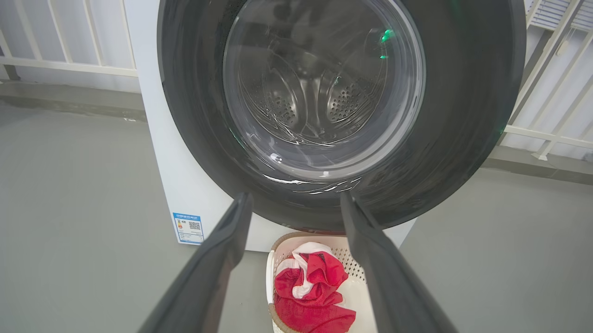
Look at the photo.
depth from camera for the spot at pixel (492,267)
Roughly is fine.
Somewhere near 68cm.
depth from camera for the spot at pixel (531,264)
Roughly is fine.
Somewhere near 71cm.
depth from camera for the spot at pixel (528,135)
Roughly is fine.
Somewhere near 113cm.
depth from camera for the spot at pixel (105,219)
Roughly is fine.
Somewhere near 61cm.
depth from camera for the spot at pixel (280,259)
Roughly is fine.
Somewhere near 50cm.
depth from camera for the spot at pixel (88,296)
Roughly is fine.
Somewhere near 45cm.
